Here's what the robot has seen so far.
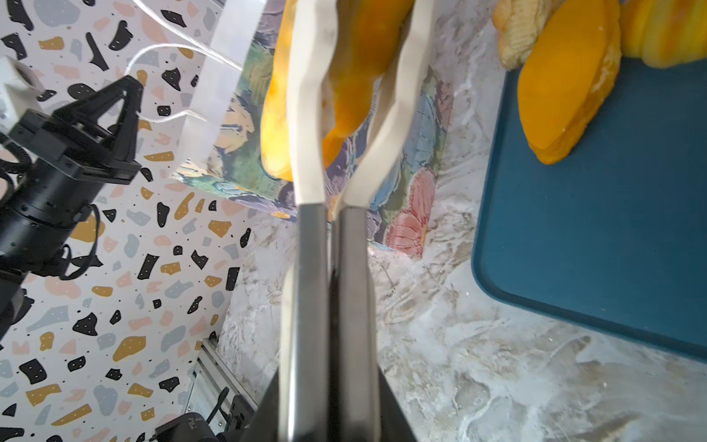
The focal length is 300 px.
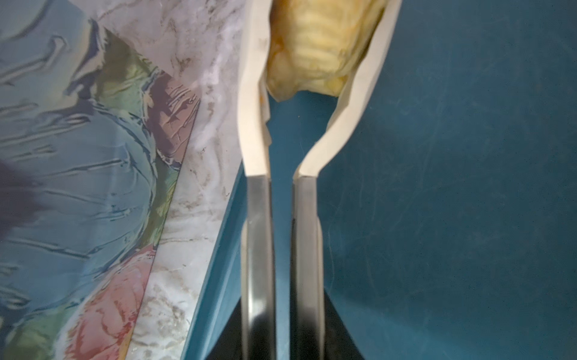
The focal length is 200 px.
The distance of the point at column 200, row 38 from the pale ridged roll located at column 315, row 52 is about one hundred thirty-two millimetres.
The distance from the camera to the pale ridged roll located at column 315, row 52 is seventy-six millimetres.
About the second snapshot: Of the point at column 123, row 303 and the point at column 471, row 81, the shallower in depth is the point at column 471, row 81.
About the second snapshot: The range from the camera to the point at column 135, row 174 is one hundred seventeen millimetres.
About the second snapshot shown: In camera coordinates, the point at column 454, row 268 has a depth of one hundred five millimetres.
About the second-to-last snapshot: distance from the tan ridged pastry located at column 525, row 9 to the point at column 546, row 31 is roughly twenty-seven millimetres
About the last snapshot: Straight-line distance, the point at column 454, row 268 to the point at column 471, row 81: ninety-five millimetres.
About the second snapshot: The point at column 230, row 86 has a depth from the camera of one hundred fifty-two millimetres.
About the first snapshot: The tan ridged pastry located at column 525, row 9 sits two hundred seventy-eight millimetres from the camera.
